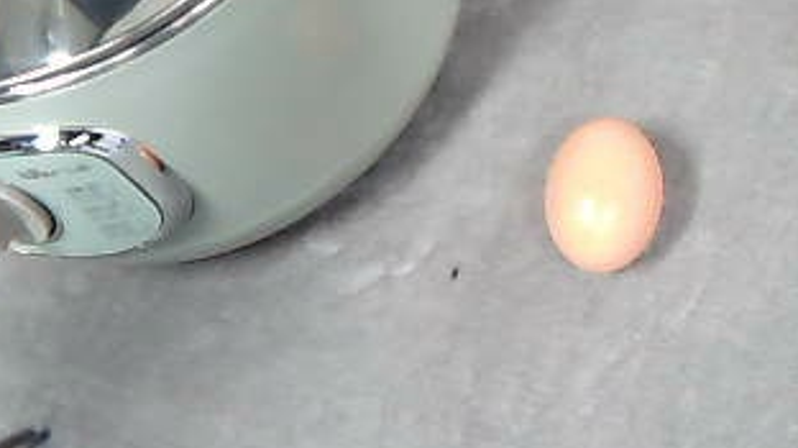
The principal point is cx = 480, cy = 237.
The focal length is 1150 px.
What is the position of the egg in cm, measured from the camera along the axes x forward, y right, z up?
(40.1, 4.2, 1.4)
